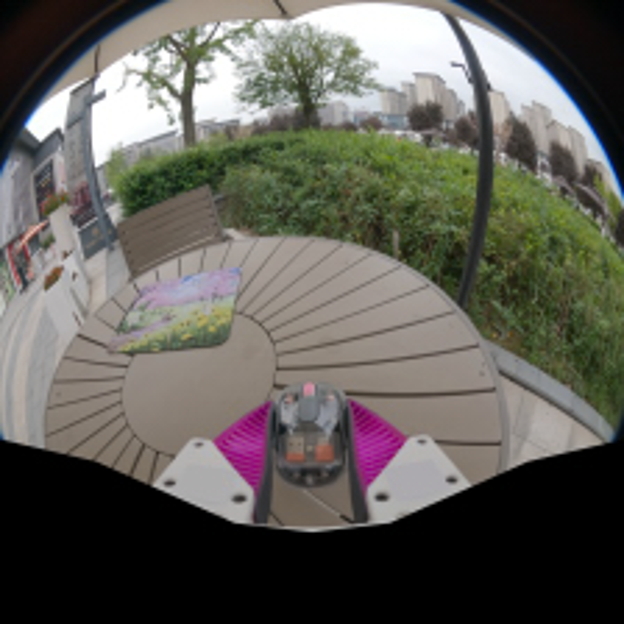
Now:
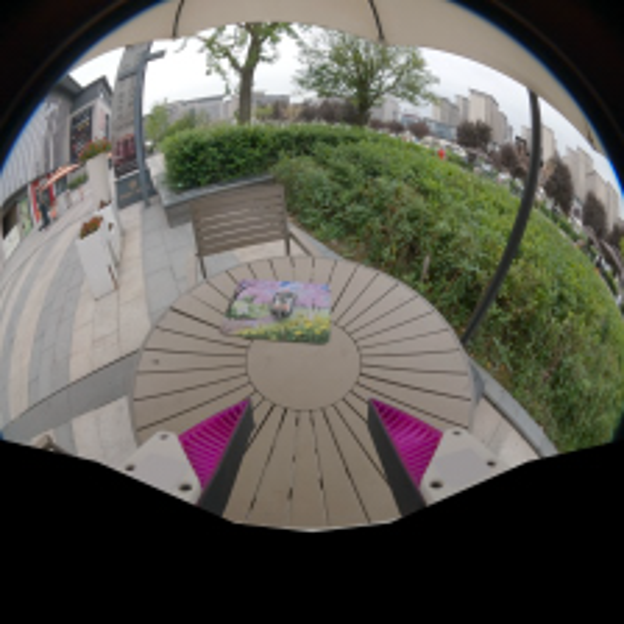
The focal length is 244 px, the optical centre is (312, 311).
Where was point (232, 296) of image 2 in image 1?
[128, 307]
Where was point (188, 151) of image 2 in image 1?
[135, 186]
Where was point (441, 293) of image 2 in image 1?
[420, 268]
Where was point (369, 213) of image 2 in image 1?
[323, 203]
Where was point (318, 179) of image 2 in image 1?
[266, 183]
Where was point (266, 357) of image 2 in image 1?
[143, 377]
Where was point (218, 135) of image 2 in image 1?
[163, 163]
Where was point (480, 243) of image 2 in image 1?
[450, 202]
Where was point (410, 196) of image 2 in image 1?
[364, 175]
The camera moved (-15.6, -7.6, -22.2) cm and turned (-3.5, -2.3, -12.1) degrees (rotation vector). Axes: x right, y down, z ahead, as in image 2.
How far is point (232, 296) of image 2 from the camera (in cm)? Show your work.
In image 1: (128, 307)
Lens distortion: too large to triangulate
Estimated depth ≈ 66.8 cm
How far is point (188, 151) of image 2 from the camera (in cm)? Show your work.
In image 1: (135, 186)
Lens distortion: too large to triangulate
Estimated depth ≈ 242.4 cm
